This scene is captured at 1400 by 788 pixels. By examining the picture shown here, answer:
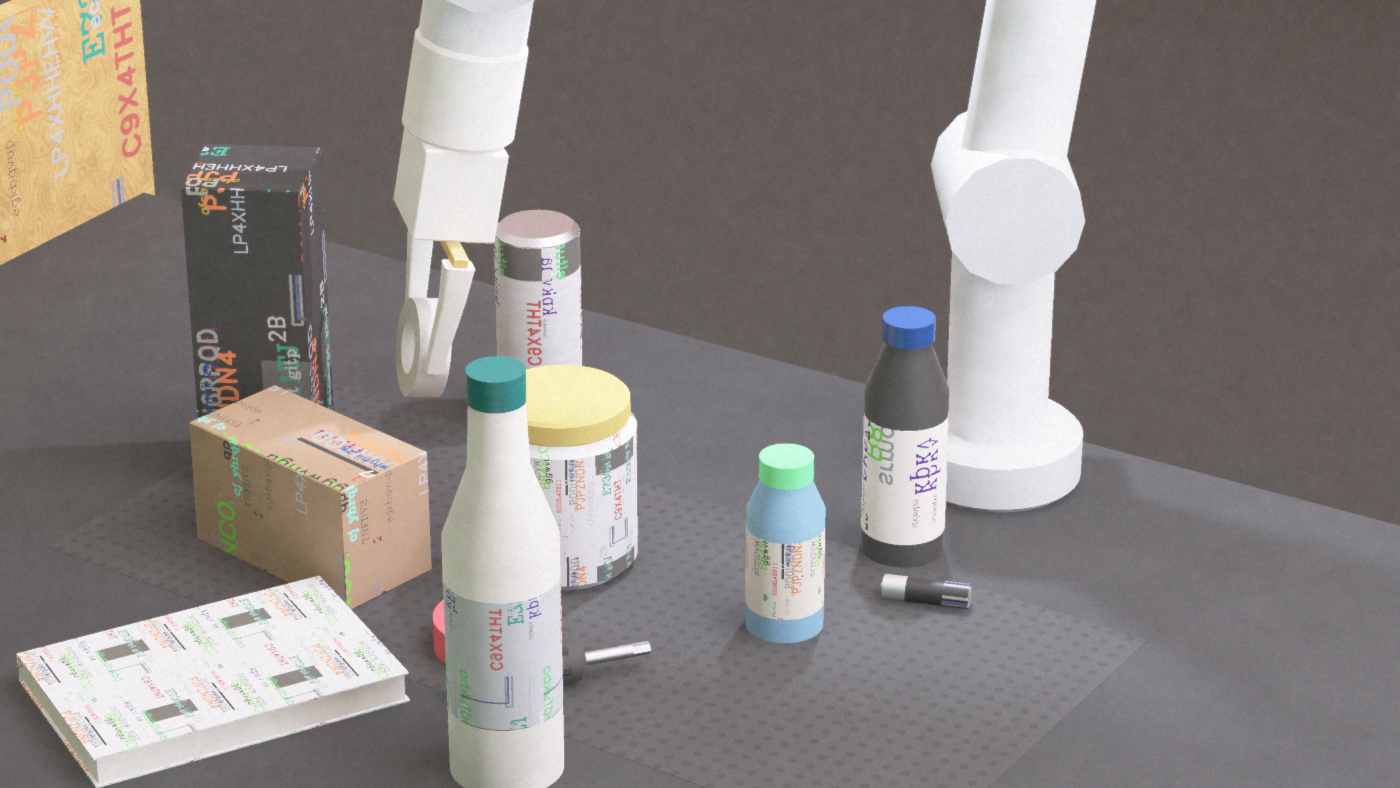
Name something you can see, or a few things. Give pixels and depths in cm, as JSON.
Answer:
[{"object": "box", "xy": [257, 274], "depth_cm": 198.1}]

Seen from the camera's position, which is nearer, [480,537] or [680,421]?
[480,537]

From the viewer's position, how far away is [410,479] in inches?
75.59

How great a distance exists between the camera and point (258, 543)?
1.950 m

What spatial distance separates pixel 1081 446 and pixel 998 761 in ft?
1.060

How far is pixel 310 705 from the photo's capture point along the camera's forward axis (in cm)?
179.8

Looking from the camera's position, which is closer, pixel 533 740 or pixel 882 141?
pixel 533 740

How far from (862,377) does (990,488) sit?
5.847ft

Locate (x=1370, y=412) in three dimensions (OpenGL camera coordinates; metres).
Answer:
(0.738, -0.020, -3.713)

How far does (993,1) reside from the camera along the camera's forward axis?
191.9 centimetres

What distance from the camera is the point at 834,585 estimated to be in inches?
76.45

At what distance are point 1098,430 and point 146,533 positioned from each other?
1.842 meters

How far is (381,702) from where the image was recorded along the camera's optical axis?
182.1cm

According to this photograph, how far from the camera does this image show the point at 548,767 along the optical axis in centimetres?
174.8

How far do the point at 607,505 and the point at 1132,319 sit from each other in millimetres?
2095

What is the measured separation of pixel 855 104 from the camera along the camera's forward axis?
4543 millimetres

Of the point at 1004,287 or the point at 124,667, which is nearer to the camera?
the point at 124,667

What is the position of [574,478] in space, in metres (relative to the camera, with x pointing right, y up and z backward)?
(-0.071, -0.048, -1.898)
